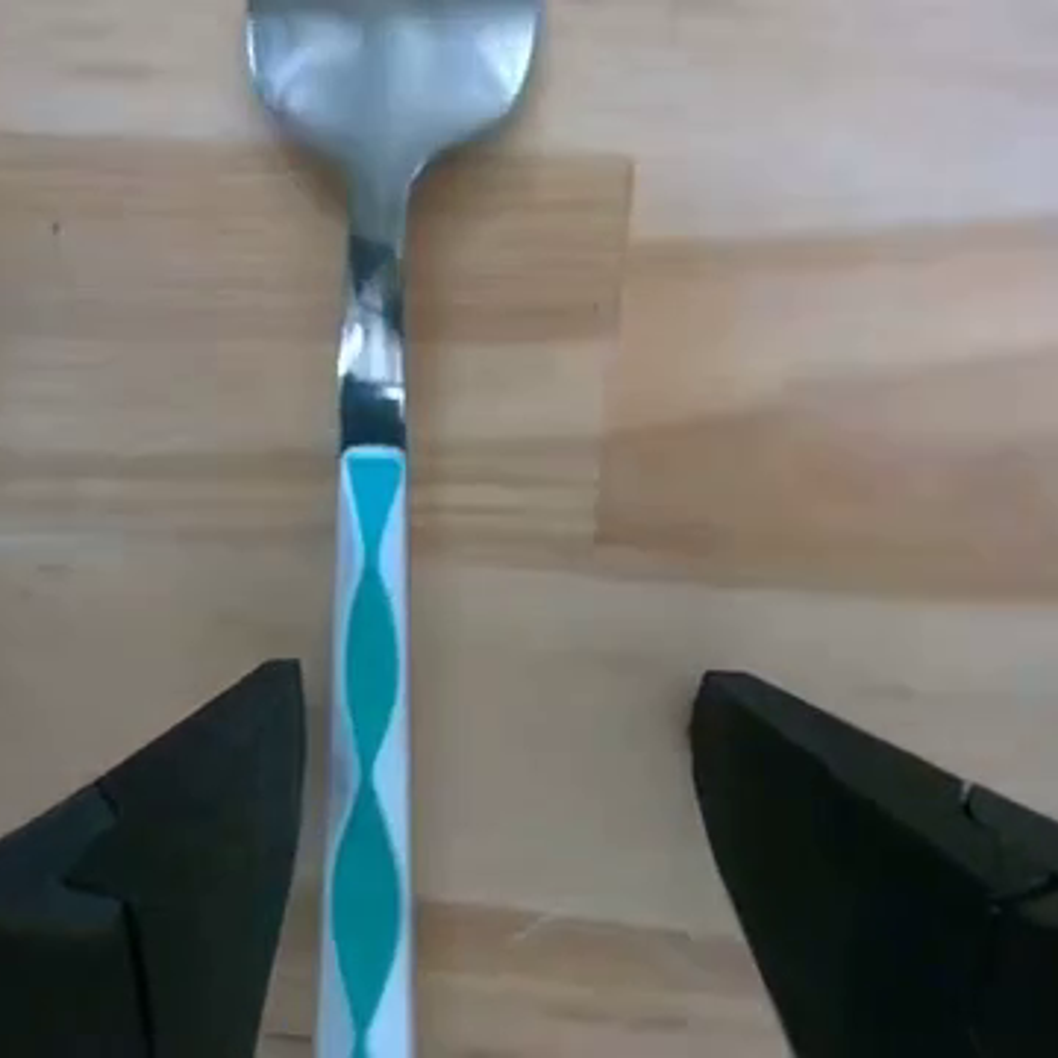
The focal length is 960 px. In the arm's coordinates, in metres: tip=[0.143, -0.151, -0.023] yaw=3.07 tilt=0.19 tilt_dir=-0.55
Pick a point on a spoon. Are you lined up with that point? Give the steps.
Spoon: pixel (389, 77)
Going straight down, the gripper lands at: (501, 703)
Offset right in the image ≈ -0.011 m
Offset up in the image ≈ 0.064 m
Image right, in the arm's axes = (cos(yaw), sin(yaw)) = (cos(3.07), sin(3.07)) = (-0.997, 0.072)
Image up, in the arm's axes = (-sin(yaw), cos(yaw)) = (-0.072, -0.997)
Move = offset right · image right + offset up · image up = -0.011 · (-0.997, 0.072) + 0.064 · (-0.072, -0.997) = (0.006, -0.065) m
New position = tip + move = (0.143, -0.151) + (0.006, -0.065) = (0.149, -0.216) m
Length of the move = √(0.006² + (-0.065)²) = 0.065 m
Lined up (within 0.02 m)? 0.065 ≥ 0.02, so no
